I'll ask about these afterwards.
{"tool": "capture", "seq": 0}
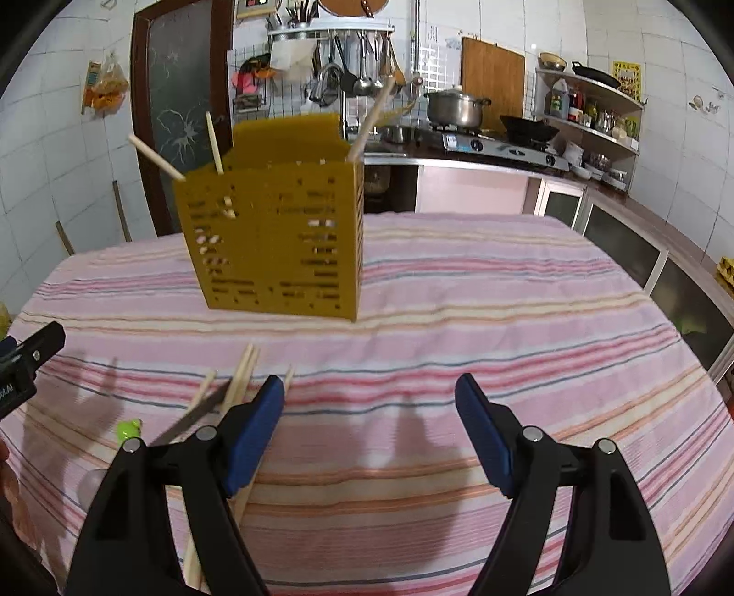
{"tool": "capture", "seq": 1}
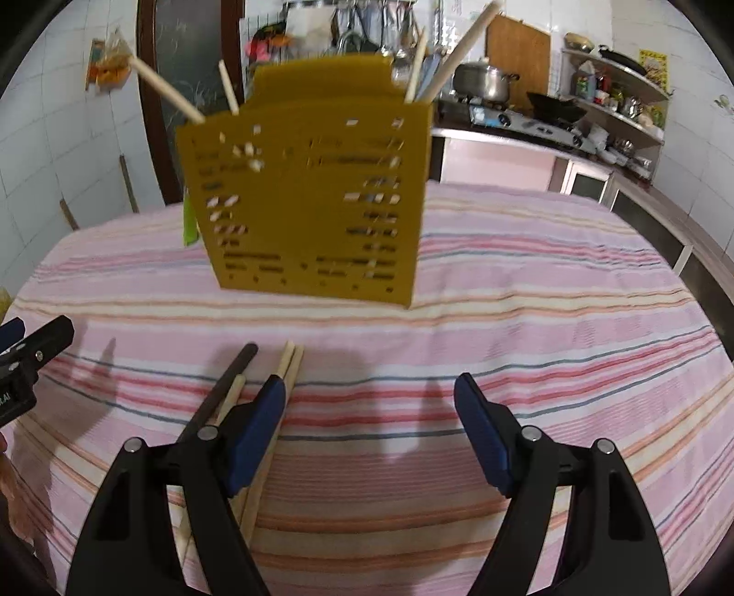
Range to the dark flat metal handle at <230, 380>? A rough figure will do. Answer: 0.14 m
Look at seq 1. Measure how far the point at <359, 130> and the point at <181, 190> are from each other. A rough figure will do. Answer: 1.73 m
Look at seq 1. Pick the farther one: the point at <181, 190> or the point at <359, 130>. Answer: the point at <181, 190>
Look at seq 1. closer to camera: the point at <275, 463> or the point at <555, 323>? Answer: the point at <275, 463>
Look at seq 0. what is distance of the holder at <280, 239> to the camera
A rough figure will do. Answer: 0.20 m
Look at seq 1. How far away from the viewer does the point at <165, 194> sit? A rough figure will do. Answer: 1.30 m
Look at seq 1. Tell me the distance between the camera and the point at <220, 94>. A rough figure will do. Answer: 0.99 m
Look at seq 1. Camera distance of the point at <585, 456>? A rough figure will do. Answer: 0.06 m
